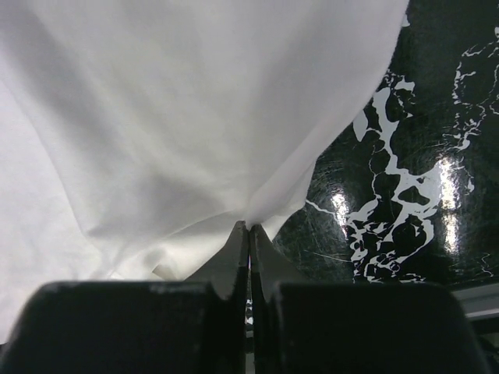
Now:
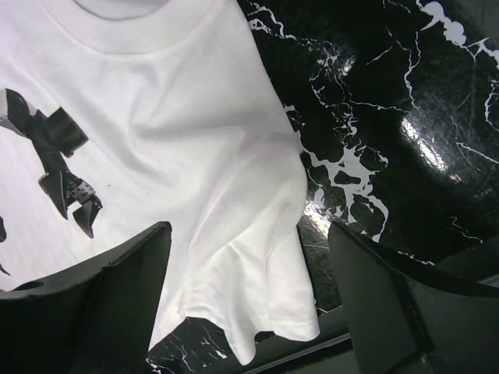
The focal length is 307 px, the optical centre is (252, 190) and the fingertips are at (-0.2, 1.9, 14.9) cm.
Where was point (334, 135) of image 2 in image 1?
[436, 144]
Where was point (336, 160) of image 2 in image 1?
[417, 174]
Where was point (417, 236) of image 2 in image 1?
[442, 264]
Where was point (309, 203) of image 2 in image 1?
[350, 213]
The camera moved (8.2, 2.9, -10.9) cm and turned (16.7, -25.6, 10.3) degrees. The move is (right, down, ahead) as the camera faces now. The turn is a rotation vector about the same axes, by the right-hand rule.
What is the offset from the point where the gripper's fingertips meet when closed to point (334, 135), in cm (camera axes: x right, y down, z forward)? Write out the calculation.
Same point in image 1: (436, 144)
Lens distortion: small
Without the rotation = (436, 144) rotated by (-16.7, 25.6, -10.3) degrees = (694, 170)
Shift in x = 694 - 334 = 360 px
Pixels from centre = 694 - 252 = 442 px
Depth = (focal length * move right - pixels from centre * move ahead) / shift = (307 * 8.2 - 442 * (-10.9)) / 360 = (2517.4 - (-4817.8)) / 360 = 7335.2 / 360 = 20.4 cm
Right of the camera = (x - centre x) * depth / focal length = (334 - 252) * 20.4 / 307 = 5.4 cm
Down from the camera = (y - centre y) * depth / focal length = (135 - 190) * 20.4 / 307 = -3.7 cm
Offset = (right, down, depth) - fingertips = (5.4, -3.7, 20.4) - (-0.2, 1.9, 14.9) = (5.6, -5.6, 5.5) cm
Is that point where the fingertips would close? no
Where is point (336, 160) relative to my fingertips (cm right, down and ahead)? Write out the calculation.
Same point in image 1: (417, 174)
Lens distortion: small
Without the rotation = (417, 174) rotated by (-16.7, 25.6, -10.3) degrees = (678, 219)
Shift in x = 678 - 336 = 342 px
Pixels from centre = 678 - 252 = 426 px
Depth = (focal length * move right - pixels from centre * move ahead) / shift = (307 * 8.2 - 426 * (-10.9)) / 342 = (2517.4 - (-4643.4)) / 342 = 7160.8 / 342 = 20.9 cm
Right of the camera = (x - centre x) * depth / focal length = (336 - 252) * 20.9 / 307 = 5.7 cm
Down from the camera = (y - centre y) * depth / focal length = (160 - 190) * 20.9 / 307 = -2.0 cm
Offset = (right, down, depth) - fingertips = (5.7, -2.0, 20.9) - (-0.2, 1.9, 14.9) = (5.9, -3.9, 6.0) cm
Is that point where the fingertips would close? no
